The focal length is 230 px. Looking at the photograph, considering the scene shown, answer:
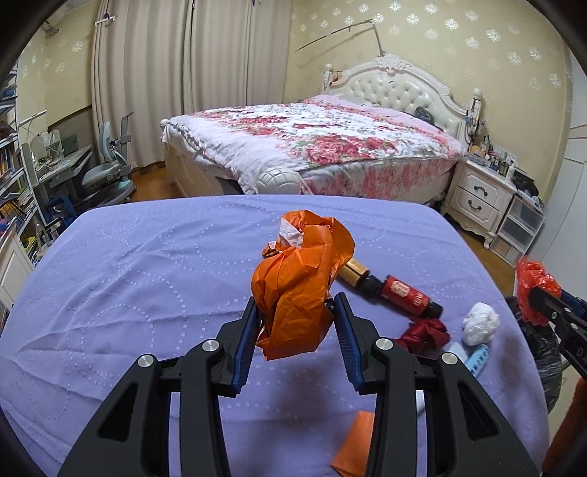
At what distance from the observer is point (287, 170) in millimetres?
444

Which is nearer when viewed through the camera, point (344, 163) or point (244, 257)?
point (244, 257)

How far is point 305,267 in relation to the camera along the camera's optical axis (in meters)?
0.099

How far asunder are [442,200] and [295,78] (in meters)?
2.569

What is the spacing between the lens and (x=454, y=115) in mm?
1378

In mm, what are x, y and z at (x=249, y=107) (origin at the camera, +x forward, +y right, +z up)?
(1515, -376, 1102)

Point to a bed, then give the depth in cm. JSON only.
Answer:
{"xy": [315, 142], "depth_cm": 61.8}

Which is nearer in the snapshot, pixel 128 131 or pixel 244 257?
pixel 244 257

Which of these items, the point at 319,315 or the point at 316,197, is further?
the point at 316,197

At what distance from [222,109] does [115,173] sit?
108.2cm

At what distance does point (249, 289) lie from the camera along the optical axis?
0.220 meters

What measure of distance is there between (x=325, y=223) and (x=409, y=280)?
0.565 ft

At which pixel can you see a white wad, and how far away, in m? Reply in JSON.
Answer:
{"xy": [478, 323], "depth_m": 0.156}

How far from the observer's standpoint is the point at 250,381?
5.85 inches

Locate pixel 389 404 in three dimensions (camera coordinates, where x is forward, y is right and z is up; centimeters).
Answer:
(4.8, 2.6, -4.4)

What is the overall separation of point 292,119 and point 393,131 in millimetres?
593

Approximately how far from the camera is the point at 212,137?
684 millimetres

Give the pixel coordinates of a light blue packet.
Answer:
[476,357]

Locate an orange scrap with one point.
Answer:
[353, 450]

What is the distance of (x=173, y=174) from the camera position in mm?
1654

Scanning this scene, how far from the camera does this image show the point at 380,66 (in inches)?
65.77

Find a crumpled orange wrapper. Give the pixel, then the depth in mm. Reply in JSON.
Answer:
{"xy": [299, 290], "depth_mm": 98}

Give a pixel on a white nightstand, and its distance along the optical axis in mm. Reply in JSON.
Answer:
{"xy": [476, 193], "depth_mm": 1259}
